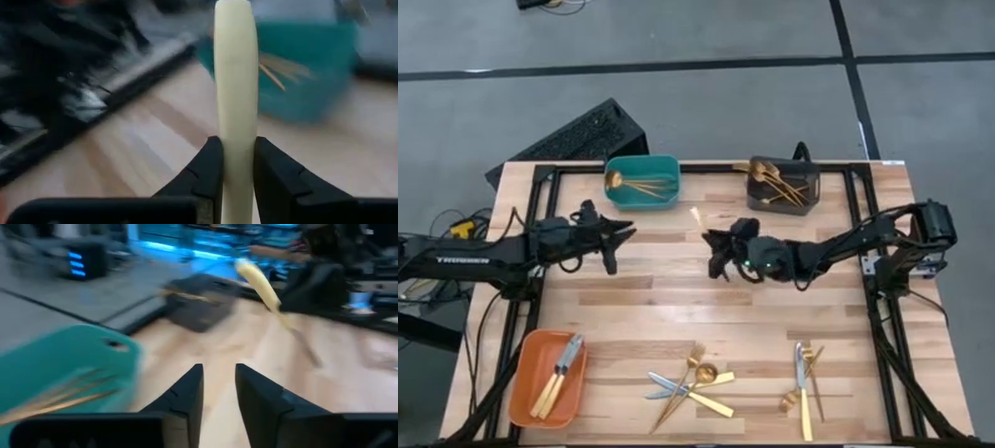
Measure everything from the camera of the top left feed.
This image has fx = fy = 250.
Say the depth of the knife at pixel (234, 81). 10 cm.
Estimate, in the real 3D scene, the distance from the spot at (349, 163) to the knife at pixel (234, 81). 21 cm.
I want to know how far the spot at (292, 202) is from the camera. 6 cm.
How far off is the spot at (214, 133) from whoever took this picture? 36 cm.
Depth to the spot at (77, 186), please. 38 cm.
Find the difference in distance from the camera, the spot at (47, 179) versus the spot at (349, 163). 18 cm.
